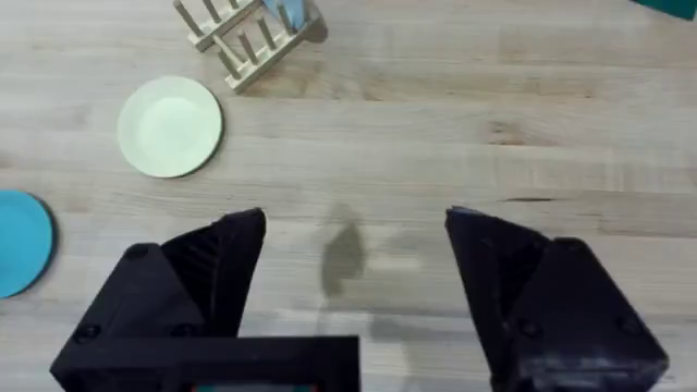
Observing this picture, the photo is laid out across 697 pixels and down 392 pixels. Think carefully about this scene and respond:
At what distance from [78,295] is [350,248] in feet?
0.945

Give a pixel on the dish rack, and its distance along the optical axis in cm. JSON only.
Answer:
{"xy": [242, 37], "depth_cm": 38.5}

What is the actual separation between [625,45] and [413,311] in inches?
14.59

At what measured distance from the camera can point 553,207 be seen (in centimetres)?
41.0

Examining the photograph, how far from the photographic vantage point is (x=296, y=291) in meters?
0.407

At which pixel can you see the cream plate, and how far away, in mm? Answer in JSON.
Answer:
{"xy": [170, 124], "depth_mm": 438}

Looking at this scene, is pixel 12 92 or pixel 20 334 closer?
pixel 20 334

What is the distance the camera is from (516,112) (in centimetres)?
42.8

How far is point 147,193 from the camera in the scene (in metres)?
0.431

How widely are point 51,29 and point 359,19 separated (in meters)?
0.363

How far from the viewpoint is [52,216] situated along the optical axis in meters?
0.431

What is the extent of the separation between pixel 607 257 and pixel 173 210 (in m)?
0.450

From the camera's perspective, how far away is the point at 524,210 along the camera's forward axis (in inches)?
16.16

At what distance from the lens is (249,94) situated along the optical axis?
44.5cm

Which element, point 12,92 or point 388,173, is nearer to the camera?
point 388,173

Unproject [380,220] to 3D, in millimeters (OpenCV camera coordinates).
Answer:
(28, 31, 415)

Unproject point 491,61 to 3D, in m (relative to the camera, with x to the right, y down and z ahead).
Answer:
(0.152, -0.142, 0.439)

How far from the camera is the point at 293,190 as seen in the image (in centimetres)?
42.5
